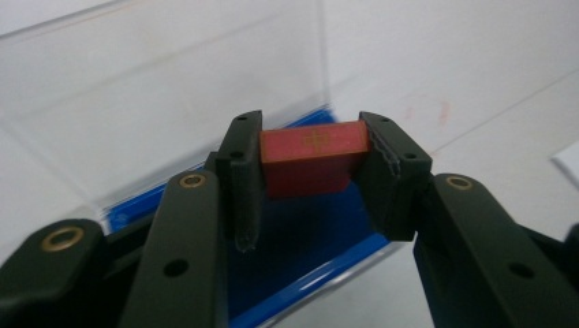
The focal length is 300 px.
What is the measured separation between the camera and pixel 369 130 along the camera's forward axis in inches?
3.93

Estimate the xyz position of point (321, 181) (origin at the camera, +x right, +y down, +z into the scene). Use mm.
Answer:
(12, 6, 110)

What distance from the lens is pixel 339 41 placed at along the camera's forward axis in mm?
220

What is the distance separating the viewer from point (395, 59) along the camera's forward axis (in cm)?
21.5

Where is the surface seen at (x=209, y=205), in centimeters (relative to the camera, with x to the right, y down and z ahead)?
(-1.9, 1.0, 6.9)

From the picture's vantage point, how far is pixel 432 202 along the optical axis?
0.08 m

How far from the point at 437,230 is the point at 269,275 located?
9.0 cm

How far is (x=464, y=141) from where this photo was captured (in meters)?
0.19

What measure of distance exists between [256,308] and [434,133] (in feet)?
0.49

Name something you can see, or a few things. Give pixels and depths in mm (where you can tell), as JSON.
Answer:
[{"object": "small red block", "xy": [310, 156], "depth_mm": 96}, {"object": "clear plastic box", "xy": [206, 115]}]

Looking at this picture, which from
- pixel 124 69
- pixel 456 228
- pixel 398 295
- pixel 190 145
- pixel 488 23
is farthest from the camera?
pixel 488 23

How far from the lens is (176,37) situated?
21.6cm

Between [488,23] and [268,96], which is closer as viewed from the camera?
[268,96]

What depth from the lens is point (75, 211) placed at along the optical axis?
16.5cm

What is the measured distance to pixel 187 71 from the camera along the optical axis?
0.672 ft

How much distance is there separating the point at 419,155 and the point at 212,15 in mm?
205

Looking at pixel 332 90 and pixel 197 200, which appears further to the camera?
pixel 332 90

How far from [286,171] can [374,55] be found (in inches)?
6.08
